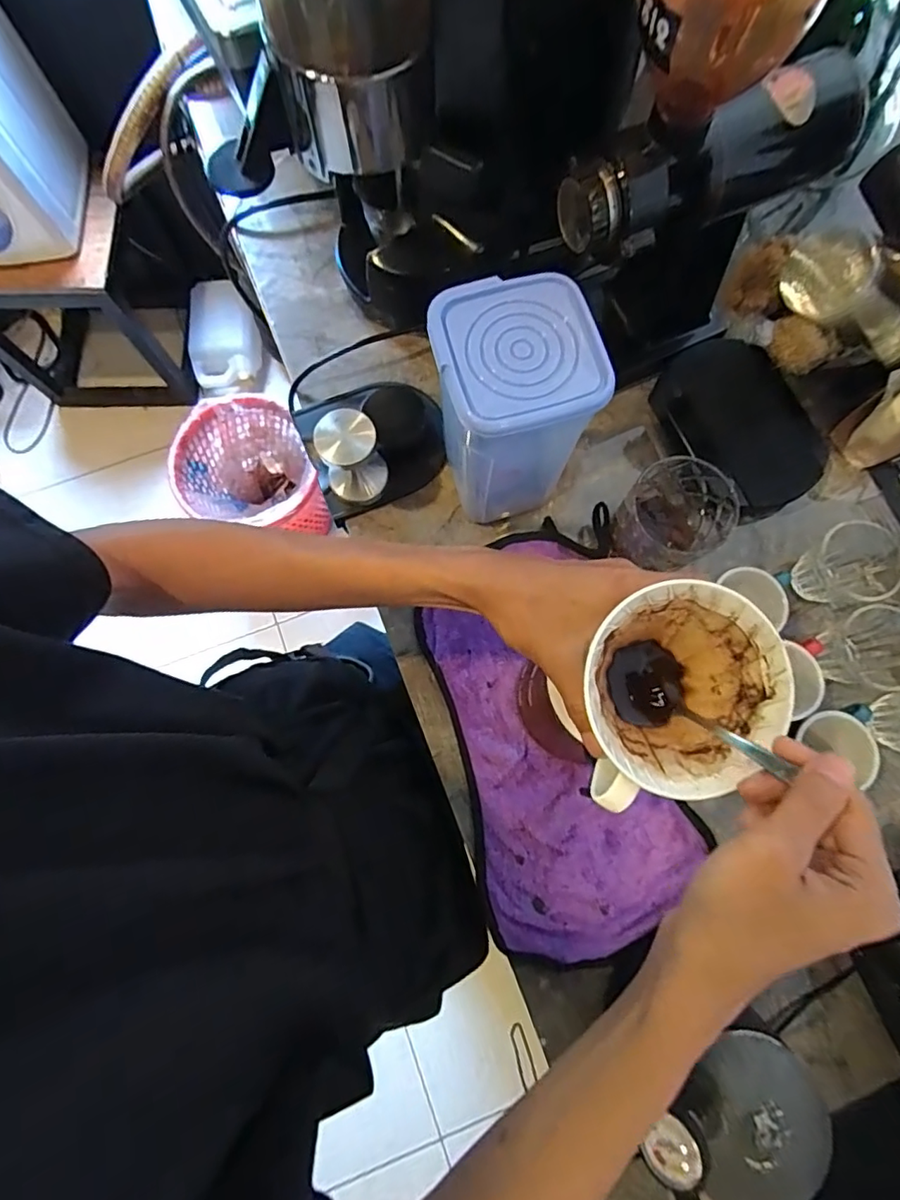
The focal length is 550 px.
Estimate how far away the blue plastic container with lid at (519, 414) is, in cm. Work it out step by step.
Opposite edges: (521, 276), (519, 515)
Real span ≈ 19.3 cm
Apparent span = √((521 − 519)² + (515 − 276)²) = 239 px
Depth = focal length × real span / apparent span = 550 × 19.3 / 239 = 44.4 cm
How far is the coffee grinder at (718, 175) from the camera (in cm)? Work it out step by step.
Opposite edges: (557, 223), (868, 95)
Real span ≈ 24.2 cm
Apparent span = √((868 − 557)² + (223 − 95)²) = 336 px
Depth = focal length × real span / apparent span = 550 × 24.2 / 336 = 39.6 cm
